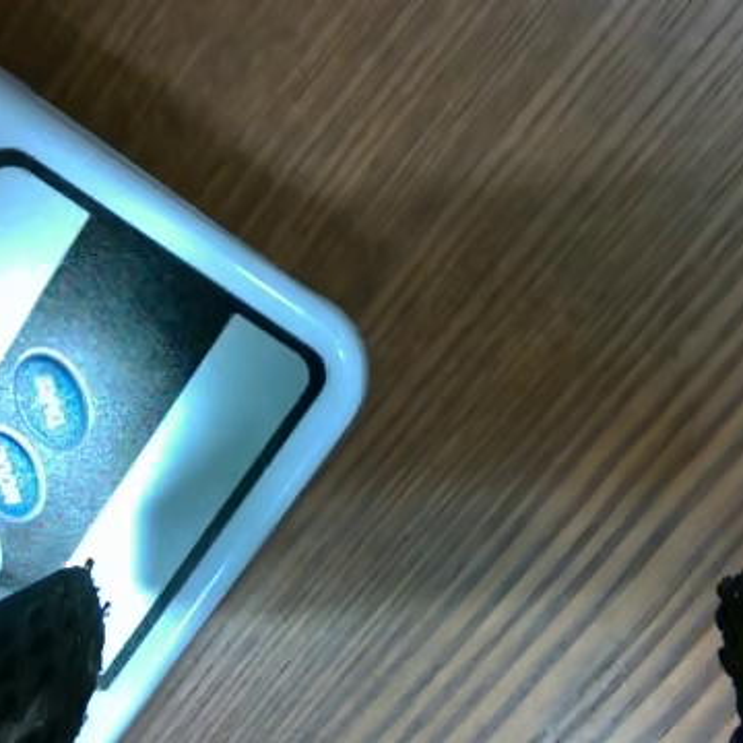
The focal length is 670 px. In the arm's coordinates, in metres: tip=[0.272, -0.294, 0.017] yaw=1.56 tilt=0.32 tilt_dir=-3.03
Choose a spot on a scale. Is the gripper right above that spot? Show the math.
Scale: pixel (67, 382)
Going straight down, the gripper lands at: (430, 538)
Offset right in the picture ≈ -0.052 m
Offset up in the picture ≈ 0.031 m
Picture right, in the arm's axes = (cos(yaw), sin(yaw)) = (cos(1.56), sin(1.56)) = (0.011, 1.000)
Picture up, in the arm's axes = (-sin(yaw), cos(yaw)) = (-1.000, 0.011)
Move = offset right × picture right + offset up × picture up = -0.052 × (0.011, 1.000) + 0.031 × (-1.000, 0.011) = (-0.032, -0.052) m
New position = tip + move = (0.272, -0.294) + (-0.032, -0.052) = (0.240, -0.346) m
Length of the move = √((-0.032)² + (-0.052)²) = 0.061 m
Lined up (within 0.02 m)? 0.061 ≥ 0.02, so no
